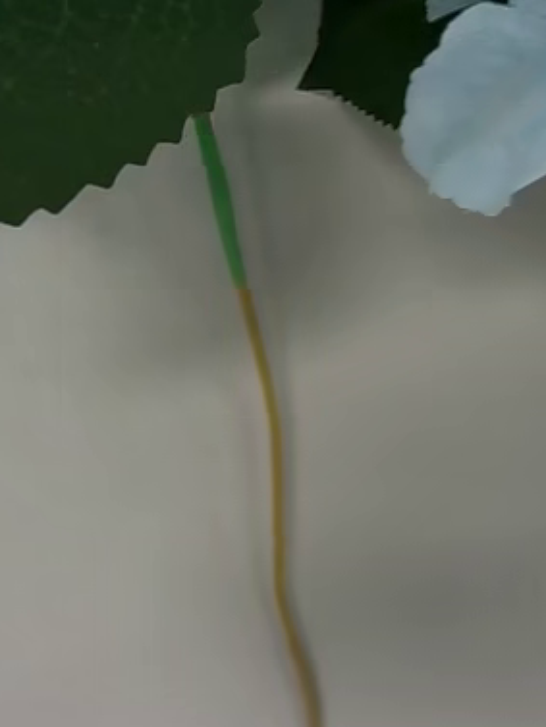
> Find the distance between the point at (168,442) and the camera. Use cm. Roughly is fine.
23 centimeters
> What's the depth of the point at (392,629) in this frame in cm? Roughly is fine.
25 centimeters
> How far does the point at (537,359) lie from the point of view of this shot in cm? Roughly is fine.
22 centimeters
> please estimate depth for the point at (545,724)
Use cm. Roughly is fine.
26 centimeters
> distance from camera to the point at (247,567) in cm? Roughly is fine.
24 centimeters
